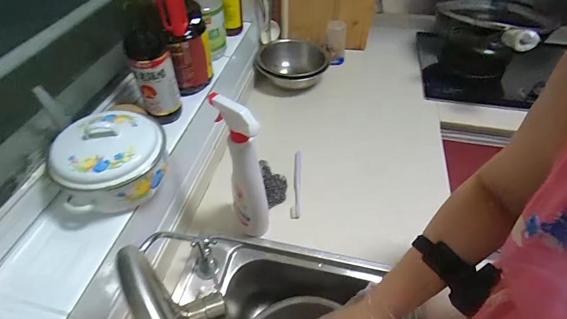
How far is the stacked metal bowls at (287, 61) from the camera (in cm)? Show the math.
Edges: (254, 64), (329, 64)
True size ≈ 24.1 cm
Size in the image = 329 - 254 = 75 px
Focal length ≈ 320 px
Distance from the camera = focal length × true size / size in the image = 320 × 24.1 / 75 = 102.8 cm
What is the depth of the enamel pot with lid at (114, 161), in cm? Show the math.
Edges: (46, 163), (167, 163)
True size ≈ 18.0 cm
Size in the image = 167 - 46 = 121 px
Distance from the camera = focal length × true size / size in the image = 320 × 18.0 / 121 = 47.6 cm
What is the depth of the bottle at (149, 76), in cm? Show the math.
Edges: (137, 29), (172, 122)
True size ≈ 18.0 cm
Size in the image = √((172 - 137)² + (122 - 29)²) = 99 px
Distance from the camera = focal length × true size / size in the image = 320 × 18.0 / 99 = 58.2 cm
